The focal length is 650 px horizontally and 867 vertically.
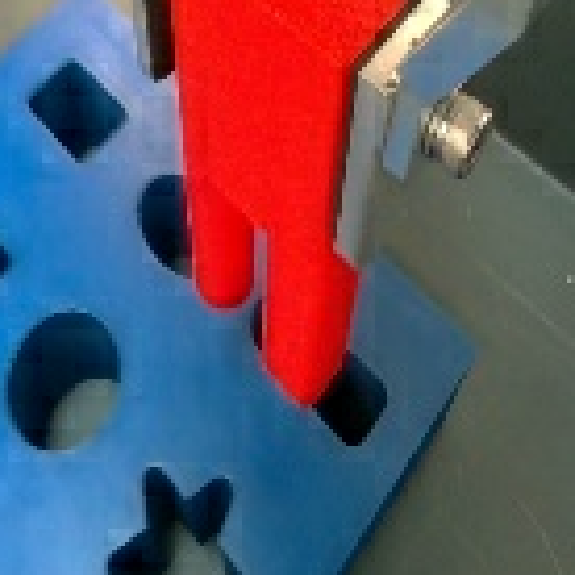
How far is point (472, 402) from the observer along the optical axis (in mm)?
292

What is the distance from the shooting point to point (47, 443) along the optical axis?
27.6 cm

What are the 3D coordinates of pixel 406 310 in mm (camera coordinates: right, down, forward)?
(45, 6, 252)

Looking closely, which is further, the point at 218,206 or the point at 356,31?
the point at 218,206

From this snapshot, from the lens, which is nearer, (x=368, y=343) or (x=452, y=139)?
(x=452, y=139)

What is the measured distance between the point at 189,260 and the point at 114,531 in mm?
116

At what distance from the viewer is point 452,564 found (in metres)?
0.27

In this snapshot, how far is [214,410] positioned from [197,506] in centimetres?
2.6

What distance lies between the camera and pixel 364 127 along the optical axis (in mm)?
114

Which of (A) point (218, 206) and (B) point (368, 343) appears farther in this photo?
(B) point (368, 343)

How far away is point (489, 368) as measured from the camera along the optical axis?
29.8cm

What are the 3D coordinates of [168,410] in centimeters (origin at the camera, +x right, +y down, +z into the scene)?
(-4.3, 3.3, 23.5)

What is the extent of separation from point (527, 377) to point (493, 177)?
82 millimetres

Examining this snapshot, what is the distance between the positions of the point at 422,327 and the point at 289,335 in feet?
0.30

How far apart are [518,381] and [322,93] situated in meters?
0.21

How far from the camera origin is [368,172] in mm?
119

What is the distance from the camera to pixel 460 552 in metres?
0.27

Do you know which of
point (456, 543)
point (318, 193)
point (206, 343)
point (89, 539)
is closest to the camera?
point (318, 193)

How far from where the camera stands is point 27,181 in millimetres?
271

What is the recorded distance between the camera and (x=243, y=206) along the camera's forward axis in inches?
6.06

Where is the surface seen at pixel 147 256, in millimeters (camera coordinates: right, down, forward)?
(-56, -10, 258)

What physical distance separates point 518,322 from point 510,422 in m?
0.04

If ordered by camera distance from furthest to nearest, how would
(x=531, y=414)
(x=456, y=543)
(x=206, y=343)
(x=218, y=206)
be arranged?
(x=531, y=414), (x=456, y=543), (x=206, y=343), (x=218, y=206)
